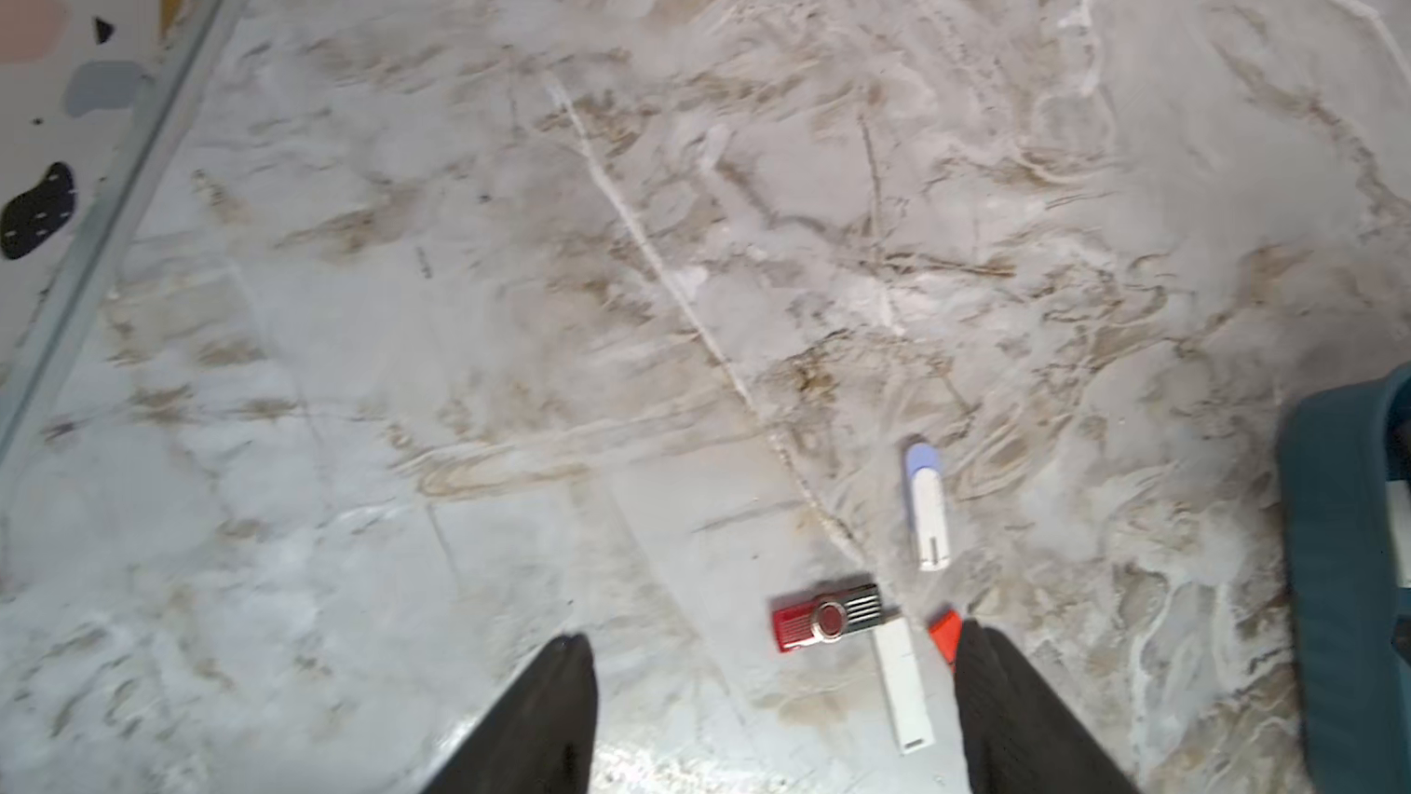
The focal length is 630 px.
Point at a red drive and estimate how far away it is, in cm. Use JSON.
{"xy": [841, 613], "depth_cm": 30.1}
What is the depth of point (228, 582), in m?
0.27
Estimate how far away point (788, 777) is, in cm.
29.2
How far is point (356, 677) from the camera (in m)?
0.27
